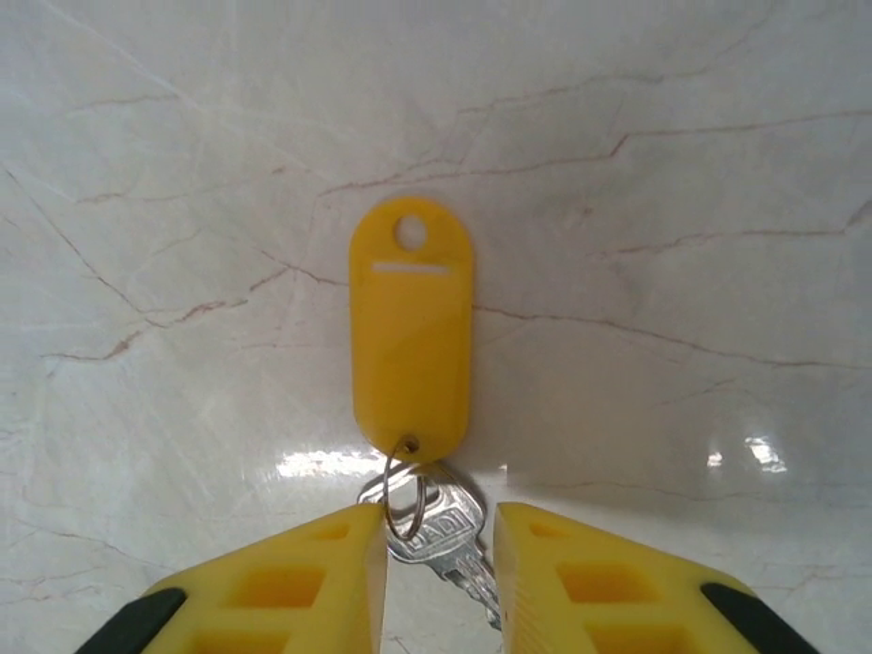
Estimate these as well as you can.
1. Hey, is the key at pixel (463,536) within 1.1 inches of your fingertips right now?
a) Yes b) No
a)
